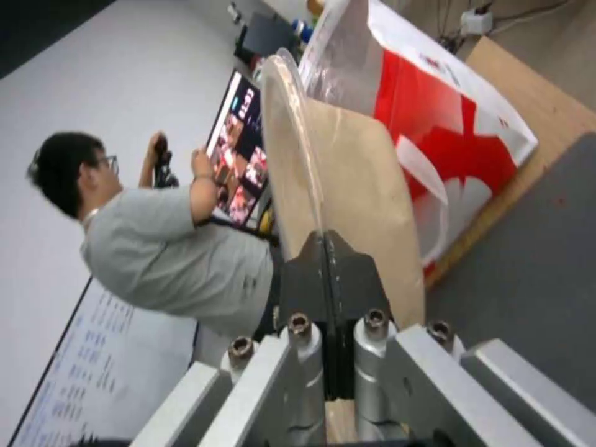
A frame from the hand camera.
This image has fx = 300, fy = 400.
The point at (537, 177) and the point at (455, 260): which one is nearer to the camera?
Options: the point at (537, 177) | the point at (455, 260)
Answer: the point at (537, 177)
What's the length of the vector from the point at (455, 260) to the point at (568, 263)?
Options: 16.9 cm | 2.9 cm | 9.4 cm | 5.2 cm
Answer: 16.9 cm
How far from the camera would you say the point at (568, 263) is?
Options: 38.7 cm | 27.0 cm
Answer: 38.7 cm
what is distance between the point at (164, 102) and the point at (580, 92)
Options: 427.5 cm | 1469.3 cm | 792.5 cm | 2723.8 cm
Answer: 427.5 cm
